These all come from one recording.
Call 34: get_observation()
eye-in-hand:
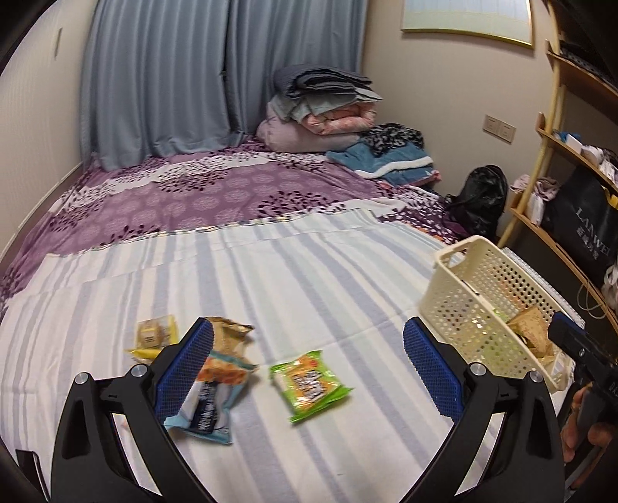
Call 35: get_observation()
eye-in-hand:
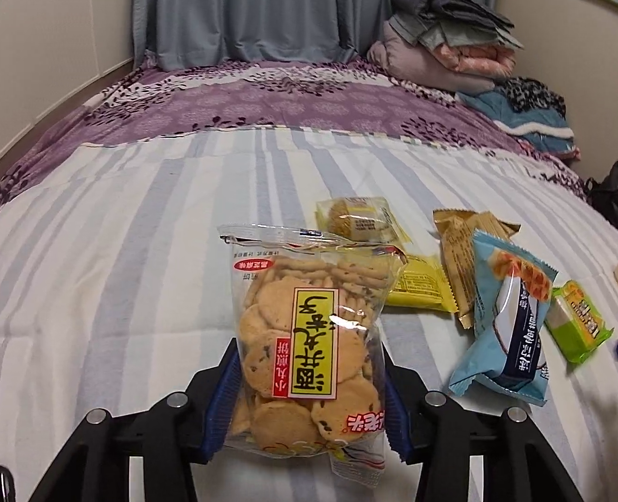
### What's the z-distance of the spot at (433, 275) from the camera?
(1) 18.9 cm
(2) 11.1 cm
(1)

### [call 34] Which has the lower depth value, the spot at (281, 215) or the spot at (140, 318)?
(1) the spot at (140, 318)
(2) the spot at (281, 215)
(1)

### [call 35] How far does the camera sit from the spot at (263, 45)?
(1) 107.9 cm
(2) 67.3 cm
(1)

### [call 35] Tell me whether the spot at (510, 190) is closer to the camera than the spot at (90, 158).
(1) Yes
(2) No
(1)

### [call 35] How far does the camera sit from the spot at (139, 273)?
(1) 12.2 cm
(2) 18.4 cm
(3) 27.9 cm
(2)

